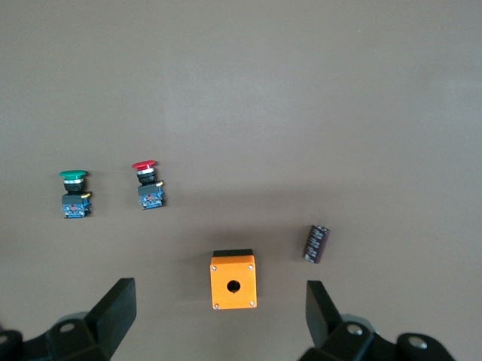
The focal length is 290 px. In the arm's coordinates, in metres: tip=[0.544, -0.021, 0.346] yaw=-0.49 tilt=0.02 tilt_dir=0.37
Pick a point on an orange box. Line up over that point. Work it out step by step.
Orange box: pixel (233, 266)
Where the gripper would land: (232, 195)
Error right in the image ≈ 0.001 m
Error up in the image ≈ -0.107 m
Image right, in the arm's axes = (cos(yaw), sin(yaw)) = (cos(-0.49), sin(-0.49)) = (0.882, -0.471)
Image up, in the arm's axes = (-sin(yaw), cos(yaw)) = (0.471, 0.882)
Move = error right × image right + error up × image up = 0.001 × (0.882, -0.471) + (-0.107) × (0.471, 0.882) = (-0.050, -0.095) m
New position = tip + move = (0.544, -0.021) + (-0.050, -0.095) = (0.494, -0.116) m
Length of the move = √((-0.050)² + (-0.095)²) = 0.107 m
Lined up already (within 0.02 m)? 0.107 ≥ 0.02, so no
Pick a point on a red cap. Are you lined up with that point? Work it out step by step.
Red cap: pixel (146, 165)
Where the gripper would land: (232, 195)
Error right in the image ≈ -0.138 m
Error up in the image ≈ 0.055 m
Image right, in the arm's axes = (cos(yaw), sin(yaw)) = (cos(-0.49), sin(-0.49)) = (0.882, -0.471)
Image up, in the arm's axes = (-sin(yaw), cos(yaw)) = (0.471, 0.882)
Move = error right × image right + error up × image up = -0.138 × (0.882, -0.471) + 0.055 × (0.471, 0.882) = (-0.096, 0.114) m
New position = tip + move = (0.544, -0.021) + (-0.096, 0.114) = (0.448, 0.093) m
Length of the move = √((-0.096)² + 0.114²) = 0.149 m
Lined up (within 0.02 m)? 0.149 ≥ 0.02, so no
